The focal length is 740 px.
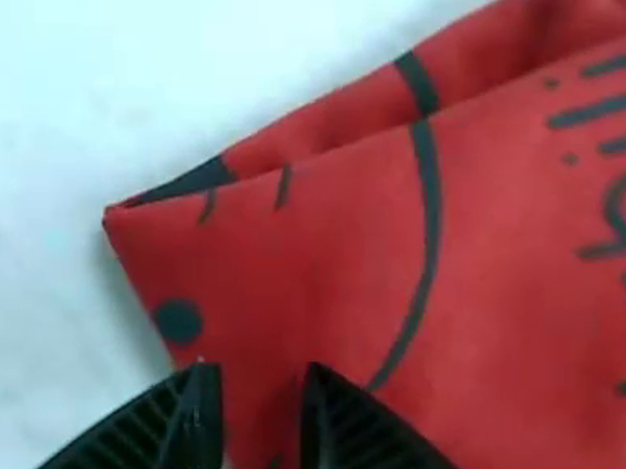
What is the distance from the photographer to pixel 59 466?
3.83 inches

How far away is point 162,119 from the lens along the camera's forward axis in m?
0.149

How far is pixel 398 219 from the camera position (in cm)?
13.9

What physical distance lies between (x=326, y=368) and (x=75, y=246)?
59 mm

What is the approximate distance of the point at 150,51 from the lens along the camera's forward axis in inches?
5.81

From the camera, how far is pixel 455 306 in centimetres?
14.1

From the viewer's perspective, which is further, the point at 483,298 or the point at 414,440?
the point at 483,298

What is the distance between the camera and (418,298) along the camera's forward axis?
14.1 cm

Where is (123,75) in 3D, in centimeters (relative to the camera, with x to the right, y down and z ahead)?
(-3.8, -3.2, 14.8)

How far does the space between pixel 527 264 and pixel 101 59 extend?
0.091 m

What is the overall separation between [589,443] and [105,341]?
0.320ft

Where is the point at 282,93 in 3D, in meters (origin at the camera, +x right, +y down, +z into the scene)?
(-0.006, -0.028, 0.151)

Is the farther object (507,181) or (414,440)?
(507,181)

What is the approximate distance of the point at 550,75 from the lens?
14.1cm

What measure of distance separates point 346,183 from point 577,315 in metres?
0.049

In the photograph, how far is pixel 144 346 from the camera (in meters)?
0.154

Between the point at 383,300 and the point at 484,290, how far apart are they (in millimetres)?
19

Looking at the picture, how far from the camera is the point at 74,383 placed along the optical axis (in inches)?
6.04

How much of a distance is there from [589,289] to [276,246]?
0.058 meters

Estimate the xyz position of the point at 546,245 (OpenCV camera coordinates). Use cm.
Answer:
(4.3, 0.2, 14.1)

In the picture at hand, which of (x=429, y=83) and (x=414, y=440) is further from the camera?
(x=429, y=83)
